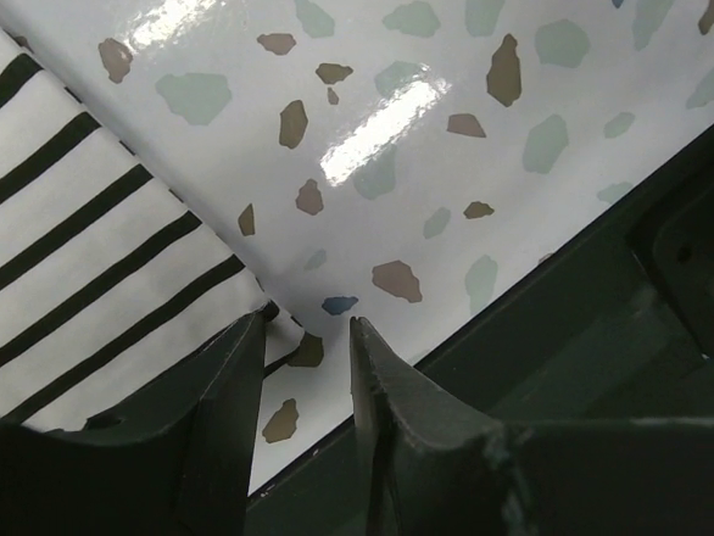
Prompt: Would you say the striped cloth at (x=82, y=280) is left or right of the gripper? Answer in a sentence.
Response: With the gripper as reference, the striped cloth at (x=82, y=280) sits to the left.

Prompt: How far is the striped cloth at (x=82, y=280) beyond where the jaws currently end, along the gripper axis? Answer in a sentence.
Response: The approach depth from the fingertips to the striped cloth at (x=82, y=280) is about 0.009 metres.

